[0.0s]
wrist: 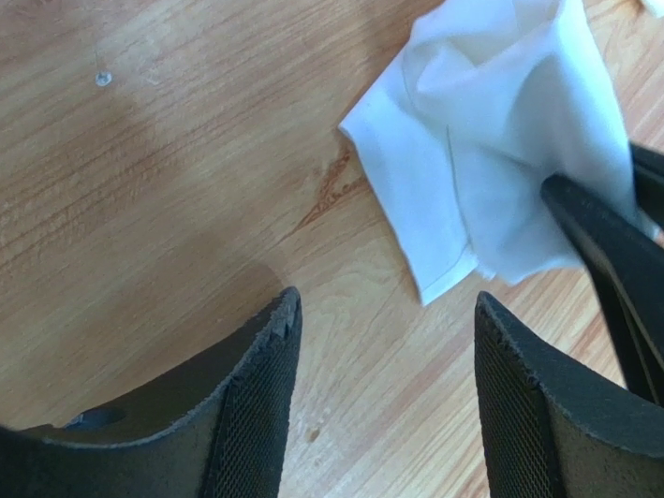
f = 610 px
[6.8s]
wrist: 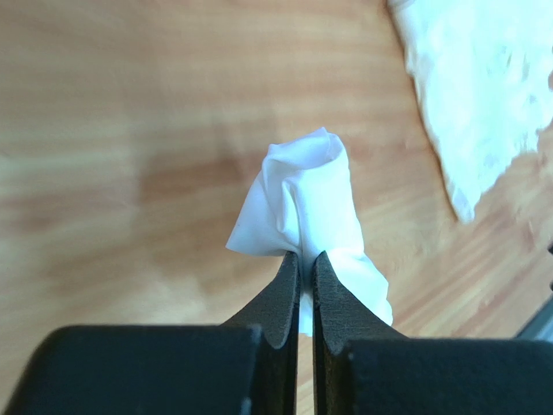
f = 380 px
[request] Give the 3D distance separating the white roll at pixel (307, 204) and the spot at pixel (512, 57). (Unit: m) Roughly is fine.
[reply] 0.38m.
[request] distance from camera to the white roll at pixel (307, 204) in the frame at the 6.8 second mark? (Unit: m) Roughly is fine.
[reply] 0.13m.
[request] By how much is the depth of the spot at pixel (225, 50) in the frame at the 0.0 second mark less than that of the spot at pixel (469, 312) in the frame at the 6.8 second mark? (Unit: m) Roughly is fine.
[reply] 0.23m.
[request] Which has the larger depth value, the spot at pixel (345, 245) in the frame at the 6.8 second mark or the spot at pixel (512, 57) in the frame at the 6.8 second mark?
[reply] The spot at pixel (512, 57) in the frame at the 6.8 second mark.
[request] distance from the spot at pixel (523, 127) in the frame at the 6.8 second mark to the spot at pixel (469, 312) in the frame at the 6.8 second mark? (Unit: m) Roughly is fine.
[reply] 0.21m.
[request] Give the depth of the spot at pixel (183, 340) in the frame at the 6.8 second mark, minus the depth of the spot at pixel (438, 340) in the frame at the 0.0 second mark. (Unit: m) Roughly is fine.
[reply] -0.16m.
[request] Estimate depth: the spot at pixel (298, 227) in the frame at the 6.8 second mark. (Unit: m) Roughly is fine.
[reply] 0.13m.
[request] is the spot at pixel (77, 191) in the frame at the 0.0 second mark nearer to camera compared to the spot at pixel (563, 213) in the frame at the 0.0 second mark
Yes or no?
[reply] Yes.
